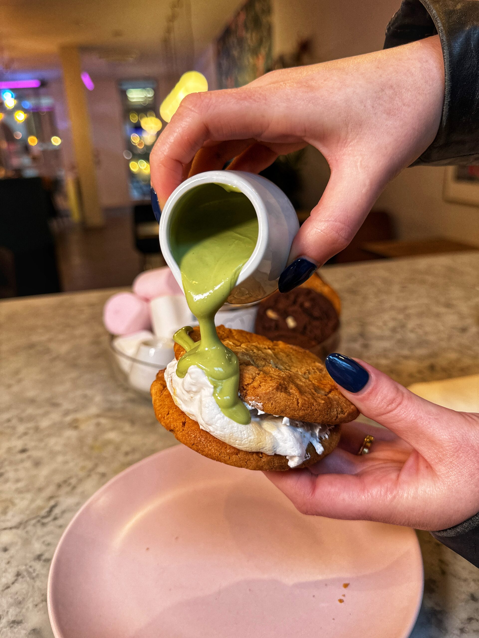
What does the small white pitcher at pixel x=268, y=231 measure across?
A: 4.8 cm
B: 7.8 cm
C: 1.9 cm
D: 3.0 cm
A
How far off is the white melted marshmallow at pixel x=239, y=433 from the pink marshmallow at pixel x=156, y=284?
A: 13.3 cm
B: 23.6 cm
B
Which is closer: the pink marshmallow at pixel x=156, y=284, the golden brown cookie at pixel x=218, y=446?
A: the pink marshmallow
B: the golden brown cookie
B
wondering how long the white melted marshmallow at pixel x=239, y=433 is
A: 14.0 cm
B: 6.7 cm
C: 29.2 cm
B
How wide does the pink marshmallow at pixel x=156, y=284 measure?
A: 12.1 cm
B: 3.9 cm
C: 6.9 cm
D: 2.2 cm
D
